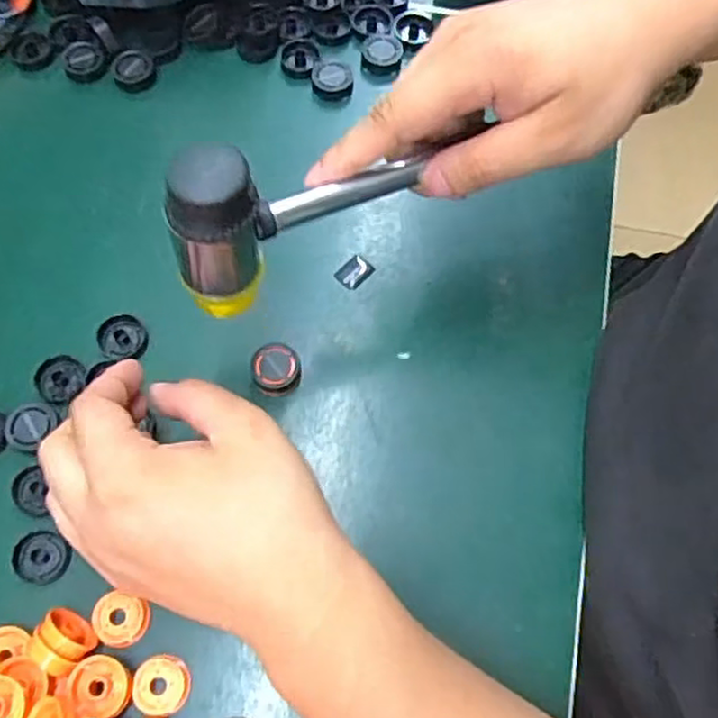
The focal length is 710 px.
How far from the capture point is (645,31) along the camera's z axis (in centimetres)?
27.5

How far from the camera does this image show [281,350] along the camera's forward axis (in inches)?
14.71

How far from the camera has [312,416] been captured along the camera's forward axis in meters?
0.371

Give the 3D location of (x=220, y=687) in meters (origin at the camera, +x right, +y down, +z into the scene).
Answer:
(-0.063, 0.149, 0.320)

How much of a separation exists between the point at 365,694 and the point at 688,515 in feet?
0.490

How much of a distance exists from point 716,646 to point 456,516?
13.2 cm

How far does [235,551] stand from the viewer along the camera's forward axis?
0.821 ft

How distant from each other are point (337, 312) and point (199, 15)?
22.1 cm

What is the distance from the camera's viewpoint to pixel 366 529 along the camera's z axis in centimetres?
35.3

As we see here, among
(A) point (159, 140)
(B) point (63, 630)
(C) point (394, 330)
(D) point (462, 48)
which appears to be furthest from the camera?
(A) point (159, 140)

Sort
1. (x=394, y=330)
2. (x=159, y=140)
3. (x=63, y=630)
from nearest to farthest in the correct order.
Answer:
(x=63, y=630) → (x=394, y=330) → (x=159, y=140)

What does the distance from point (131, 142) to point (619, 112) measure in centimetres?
28.9

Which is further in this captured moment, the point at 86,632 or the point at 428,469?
the point at 428,469

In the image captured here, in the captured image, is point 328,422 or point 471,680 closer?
point 471,680

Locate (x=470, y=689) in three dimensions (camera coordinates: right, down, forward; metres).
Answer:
(0.042, 0.125, 0.266)

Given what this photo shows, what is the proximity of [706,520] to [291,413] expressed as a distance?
0.198 meters

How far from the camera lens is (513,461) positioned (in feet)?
1.206

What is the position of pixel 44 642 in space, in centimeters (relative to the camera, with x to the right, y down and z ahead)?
(-13.6, 12.3, 30.6)

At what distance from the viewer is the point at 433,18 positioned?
467 millimetres

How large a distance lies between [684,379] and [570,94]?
134 mm

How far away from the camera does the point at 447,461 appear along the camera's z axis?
0.369 m

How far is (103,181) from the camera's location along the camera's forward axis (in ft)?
1.395
